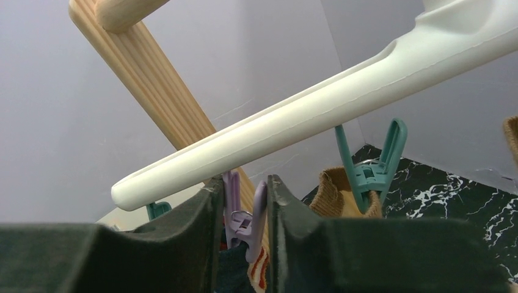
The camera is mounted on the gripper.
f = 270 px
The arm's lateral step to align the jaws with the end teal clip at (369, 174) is 71 mm to the right.
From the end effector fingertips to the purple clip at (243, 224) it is 26 mm.
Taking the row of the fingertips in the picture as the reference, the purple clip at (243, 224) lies below it.
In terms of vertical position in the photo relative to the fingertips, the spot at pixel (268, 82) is further up.
